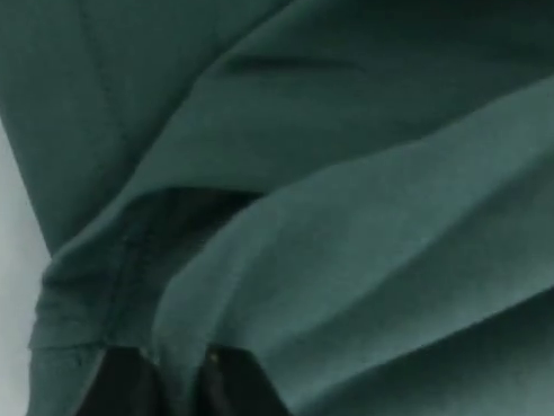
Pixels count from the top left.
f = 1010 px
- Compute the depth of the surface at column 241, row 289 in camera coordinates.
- about 15.1 centimetres
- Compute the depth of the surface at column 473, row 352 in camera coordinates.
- about 18.6 centimetres
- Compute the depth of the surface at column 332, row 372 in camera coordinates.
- about 17.3 centimetres
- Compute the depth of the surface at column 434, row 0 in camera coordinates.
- about 17.1 centimetres
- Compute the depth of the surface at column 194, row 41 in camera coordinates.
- about 17.3 centimetres
